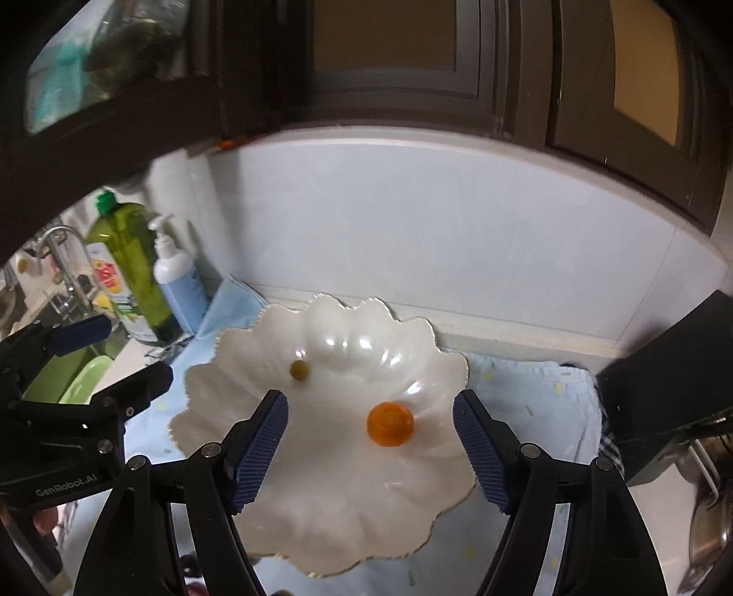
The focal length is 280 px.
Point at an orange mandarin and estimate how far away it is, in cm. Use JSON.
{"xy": [390, 423], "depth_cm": 24.7}
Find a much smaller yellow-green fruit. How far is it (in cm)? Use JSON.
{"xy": [299, 369], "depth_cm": 31.4}
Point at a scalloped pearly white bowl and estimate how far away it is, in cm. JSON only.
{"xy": [321, 504], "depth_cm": 21.1}
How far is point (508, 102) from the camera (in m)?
0.23
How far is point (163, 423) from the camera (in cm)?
26.1
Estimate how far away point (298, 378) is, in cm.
31.5
